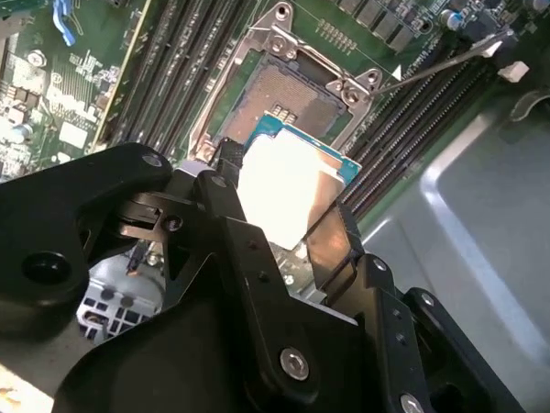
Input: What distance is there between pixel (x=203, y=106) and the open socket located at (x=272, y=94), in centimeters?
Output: The distance is about 3.8 cm.
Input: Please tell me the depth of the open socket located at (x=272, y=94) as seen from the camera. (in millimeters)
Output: Around 188 mm.
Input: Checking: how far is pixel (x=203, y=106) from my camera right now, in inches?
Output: I'd estimate 7.6 in.
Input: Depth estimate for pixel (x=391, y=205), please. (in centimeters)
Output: I'd estimate 23.1 cm.
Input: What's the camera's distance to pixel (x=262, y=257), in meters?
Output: About 0.085 m from the camera.
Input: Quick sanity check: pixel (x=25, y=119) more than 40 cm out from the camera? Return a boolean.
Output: false
